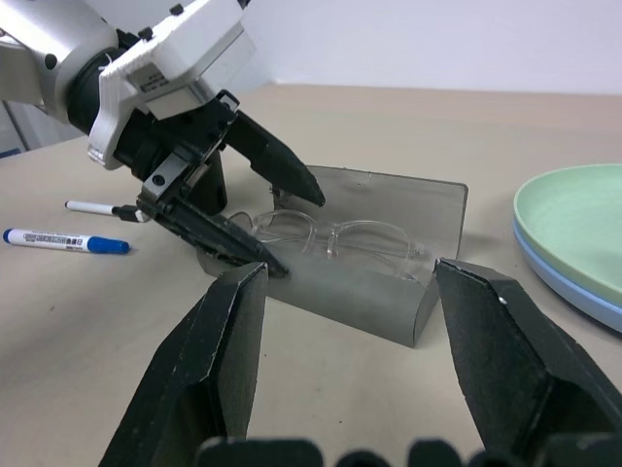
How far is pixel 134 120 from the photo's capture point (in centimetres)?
18.6

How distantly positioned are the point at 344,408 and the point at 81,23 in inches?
8.90

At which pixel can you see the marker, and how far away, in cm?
(67, 240), 29.8 cm

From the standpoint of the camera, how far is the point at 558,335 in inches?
2.59

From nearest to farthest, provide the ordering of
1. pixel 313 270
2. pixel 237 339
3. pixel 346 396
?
pixel 237 339 < pixel 346 396 < pixel 313 270

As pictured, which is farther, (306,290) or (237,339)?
(306,290)

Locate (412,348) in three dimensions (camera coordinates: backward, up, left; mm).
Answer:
(-194, -59, -53)

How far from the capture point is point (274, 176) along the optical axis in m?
0.257

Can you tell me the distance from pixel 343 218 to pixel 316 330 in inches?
4.01

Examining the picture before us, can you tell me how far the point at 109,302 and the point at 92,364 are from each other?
0.165 feet

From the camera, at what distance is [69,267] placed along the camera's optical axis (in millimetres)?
285

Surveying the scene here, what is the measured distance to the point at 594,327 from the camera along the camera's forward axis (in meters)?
0.195

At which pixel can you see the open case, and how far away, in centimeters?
[389, 281], 20.2 centimeters

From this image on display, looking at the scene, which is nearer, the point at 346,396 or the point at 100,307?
the point at 346,396

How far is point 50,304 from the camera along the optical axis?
0.247m

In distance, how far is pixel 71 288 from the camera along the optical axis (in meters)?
0.261

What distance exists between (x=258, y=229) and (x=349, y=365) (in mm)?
141

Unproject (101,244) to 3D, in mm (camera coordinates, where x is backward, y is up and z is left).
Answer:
(-288, -9, 156)

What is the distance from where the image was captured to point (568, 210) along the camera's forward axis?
0.276m
